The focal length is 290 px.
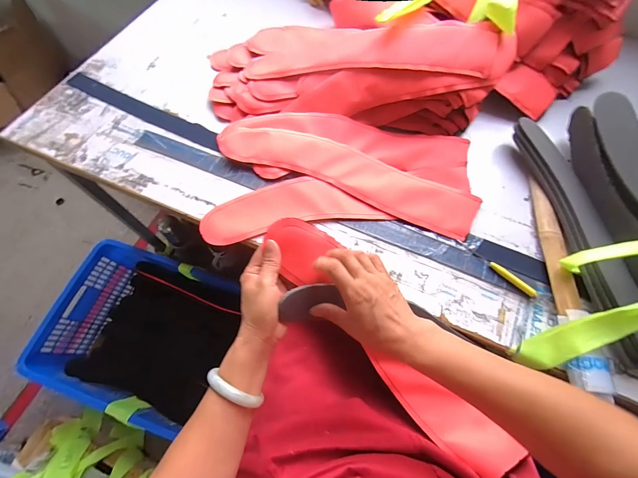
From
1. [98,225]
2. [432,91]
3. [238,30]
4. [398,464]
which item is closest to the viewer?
[398,464]

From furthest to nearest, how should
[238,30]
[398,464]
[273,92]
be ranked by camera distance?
[238,30] → [273,92] → [398,464]

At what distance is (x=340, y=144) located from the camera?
53.3 centimetres

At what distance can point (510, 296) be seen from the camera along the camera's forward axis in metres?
0.449

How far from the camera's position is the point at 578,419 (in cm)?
25.2

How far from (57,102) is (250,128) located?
39.7 centimetres

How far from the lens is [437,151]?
0.539m

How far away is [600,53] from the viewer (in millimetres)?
605

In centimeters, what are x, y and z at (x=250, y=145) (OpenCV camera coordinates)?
(-12.4, -16.8, 52.6)

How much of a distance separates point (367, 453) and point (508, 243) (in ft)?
1.270

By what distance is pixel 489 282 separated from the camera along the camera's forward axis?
1.501ft

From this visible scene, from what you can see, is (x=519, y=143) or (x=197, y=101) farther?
(x=197, y=101)

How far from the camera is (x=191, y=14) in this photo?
2.324 feet

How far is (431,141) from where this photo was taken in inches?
21.72

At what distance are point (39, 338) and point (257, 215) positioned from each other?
2.606 ft

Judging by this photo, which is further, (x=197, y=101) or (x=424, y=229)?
(x=197, y=101)

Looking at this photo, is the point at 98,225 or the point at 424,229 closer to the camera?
the point at 424,229

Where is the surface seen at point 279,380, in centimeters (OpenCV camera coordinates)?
(-5.9, 21.0, 43.3)

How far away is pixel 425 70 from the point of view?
1.634 ft

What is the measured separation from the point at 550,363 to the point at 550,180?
0.307 metres

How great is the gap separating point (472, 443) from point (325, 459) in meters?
0.201

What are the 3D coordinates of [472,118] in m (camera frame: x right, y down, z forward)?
(0.308, -0.242, 0.584)

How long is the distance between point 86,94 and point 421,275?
28.96 inches
